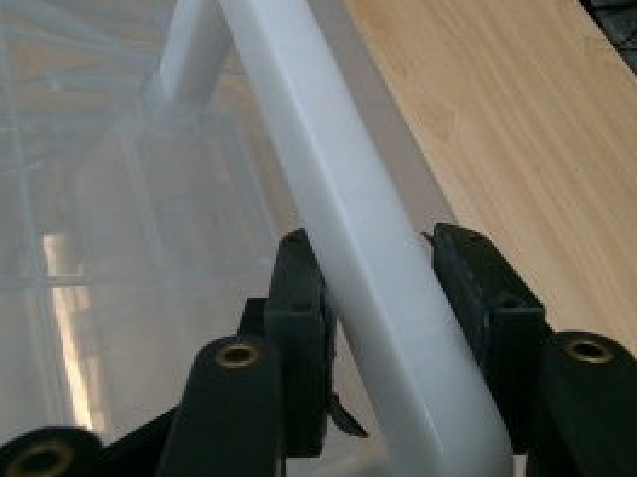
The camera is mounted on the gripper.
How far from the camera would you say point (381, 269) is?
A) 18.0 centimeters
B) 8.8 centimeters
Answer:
B)
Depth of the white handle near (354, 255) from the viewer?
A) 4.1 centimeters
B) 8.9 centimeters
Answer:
B)
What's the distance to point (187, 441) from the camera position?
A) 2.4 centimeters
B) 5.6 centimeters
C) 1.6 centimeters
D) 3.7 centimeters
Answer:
B)
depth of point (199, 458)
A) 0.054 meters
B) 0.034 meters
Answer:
A)
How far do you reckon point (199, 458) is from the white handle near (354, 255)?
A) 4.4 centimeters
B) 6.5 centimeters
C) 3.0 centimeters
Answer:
A)
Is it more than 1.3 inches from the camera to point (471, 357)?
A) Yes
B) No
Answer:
A)
